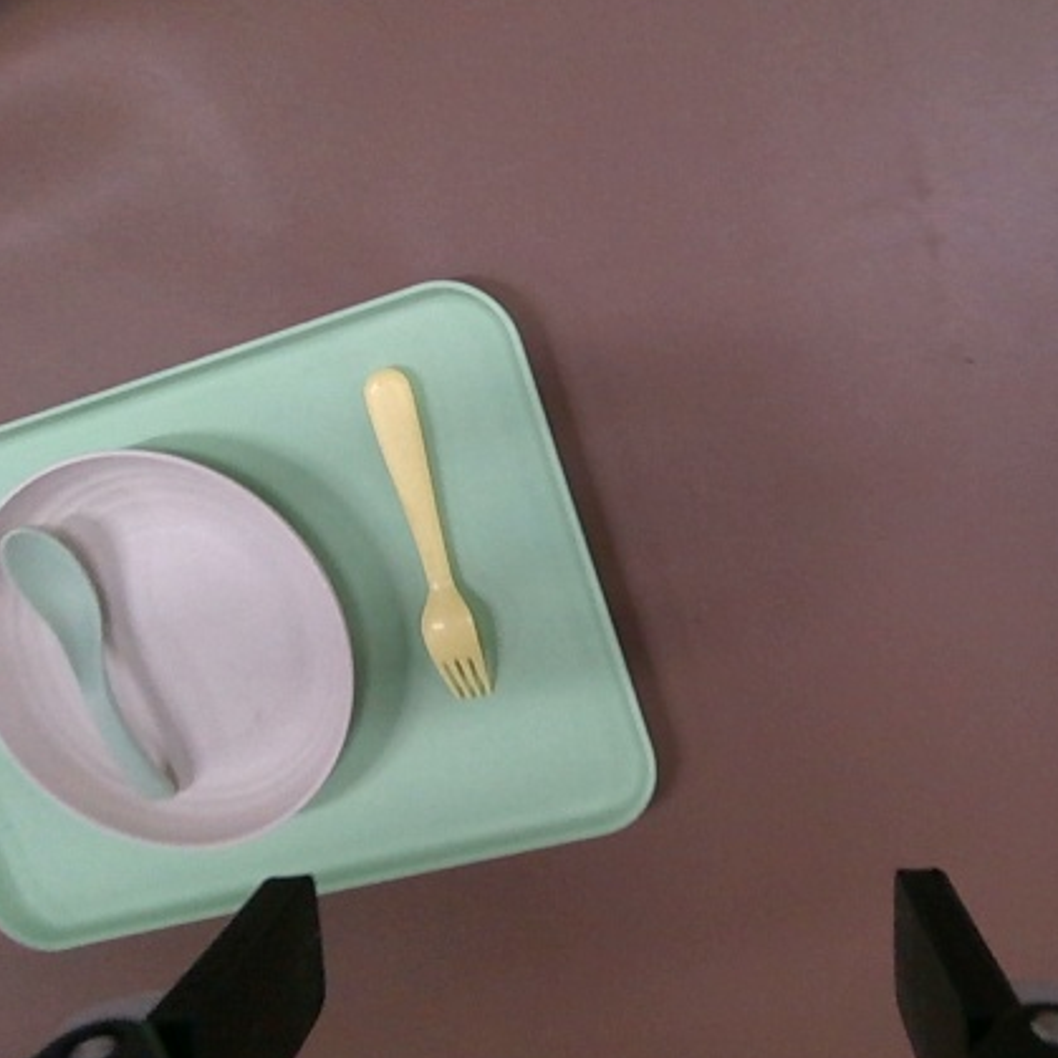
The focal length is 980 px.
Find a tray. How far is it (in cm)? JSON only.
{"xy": [440, 784], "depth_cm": 48.1}
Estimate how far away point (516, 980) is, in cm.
50.5
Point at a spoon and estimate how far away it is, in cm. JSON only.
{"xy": [41, 564], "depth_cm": 45.9}
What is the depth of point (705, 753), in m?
0.464
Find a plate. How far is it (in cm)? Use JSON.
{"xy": [225, 627], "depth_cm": 47.3}
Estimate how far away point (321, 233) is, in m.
0.431
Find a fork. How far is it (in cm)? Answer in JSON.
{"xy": [450, 632], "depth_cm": 45.9}
